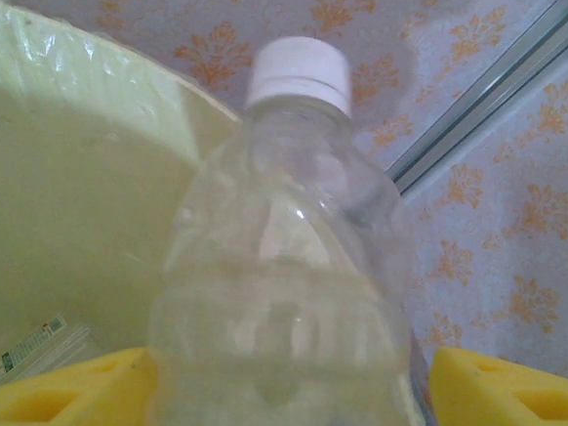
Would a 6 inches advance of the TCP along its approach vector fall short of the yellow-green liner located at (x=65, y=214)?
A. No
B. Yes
A

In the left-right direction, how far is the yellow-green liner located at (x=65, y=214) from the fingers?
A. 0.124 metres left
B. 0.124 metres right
A

